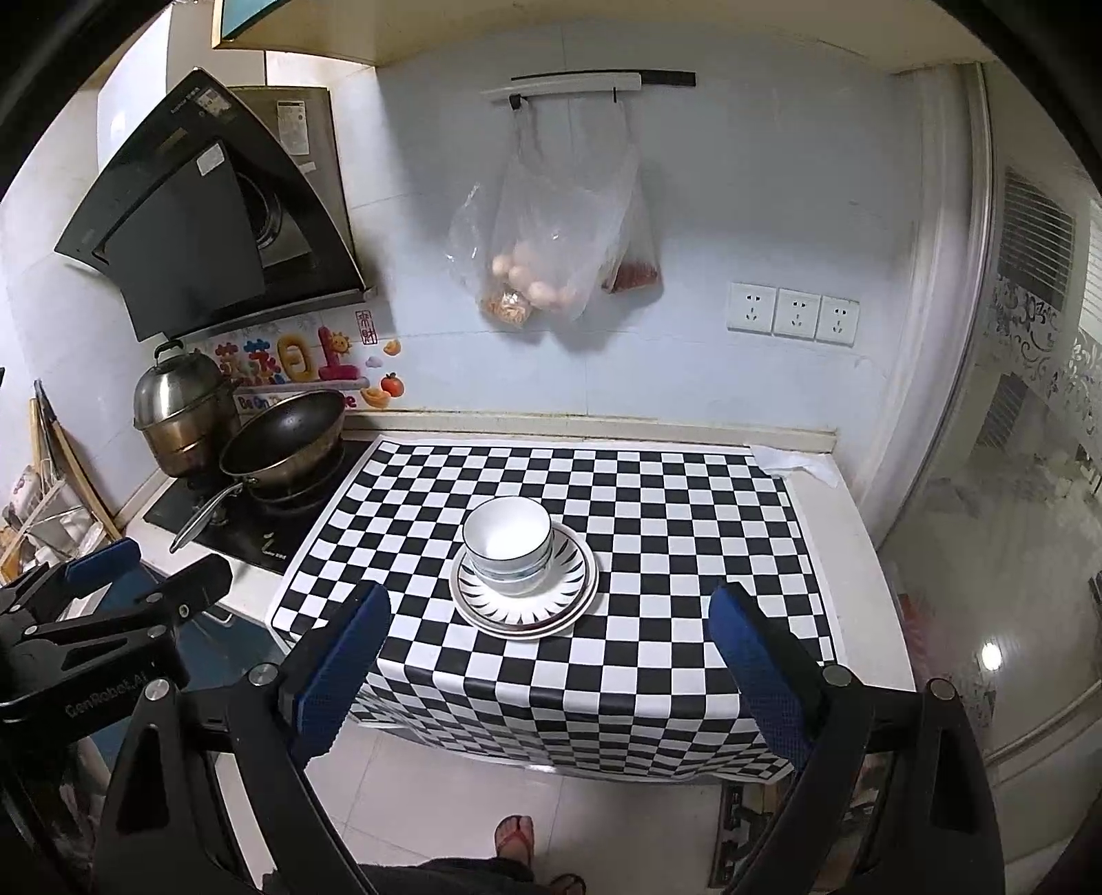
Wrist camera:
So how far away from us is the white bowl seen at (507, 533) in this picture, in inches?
about 20.0 inches
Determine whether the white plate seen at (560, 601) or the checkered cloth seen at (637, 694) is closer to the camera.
the checkered cloth
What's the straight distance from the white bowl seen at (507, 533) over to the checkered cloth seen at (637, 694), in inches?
about 9.8 inches
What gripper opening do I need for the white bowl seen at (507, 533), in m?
about 0.104 meters
